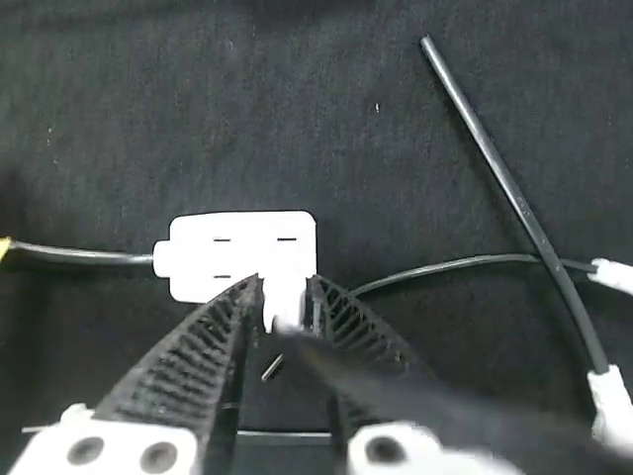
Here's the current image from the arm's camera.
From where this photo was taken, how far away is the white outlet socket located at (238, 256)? 14.6 cm.
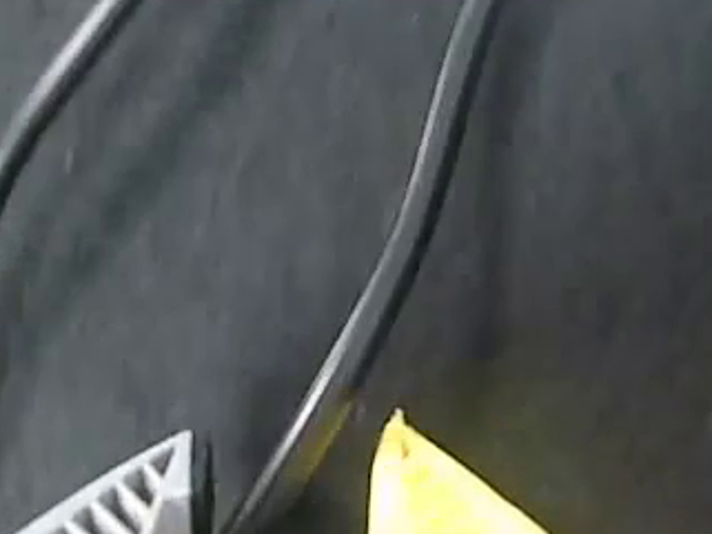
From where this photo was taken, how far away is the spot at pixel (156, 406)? 13.4 cm.
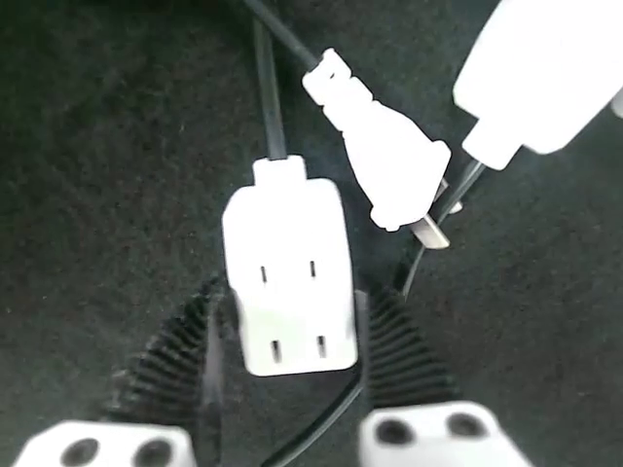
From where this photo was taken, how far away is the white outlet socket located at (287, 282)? 10.4 cm.
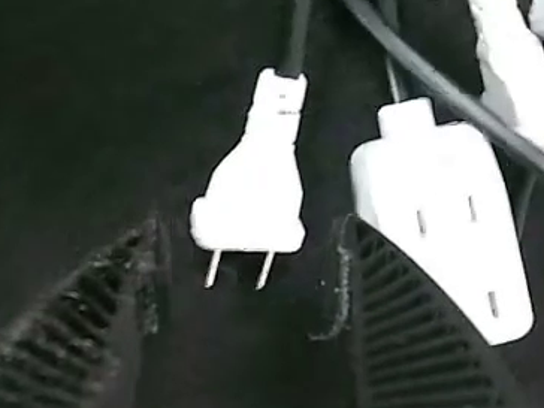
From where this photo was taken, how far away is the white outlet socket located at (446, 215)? 14.9 cm.
